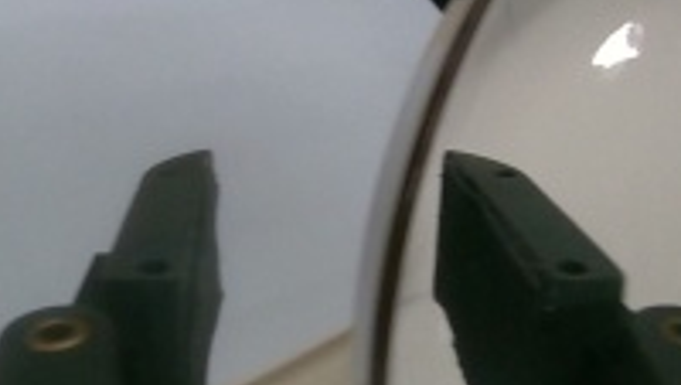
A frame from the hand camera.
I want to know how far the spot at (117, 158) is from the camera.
29.5 cm.

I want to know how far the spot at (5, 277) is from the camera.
23.3 cm.

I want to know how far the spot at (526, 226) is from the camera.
8.4 cm.

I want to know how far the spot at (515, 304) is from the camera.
7.9 cm.

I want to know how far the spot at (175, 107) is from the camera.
33.6 cm.

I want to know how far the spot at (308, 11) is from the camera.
46.9 cm.

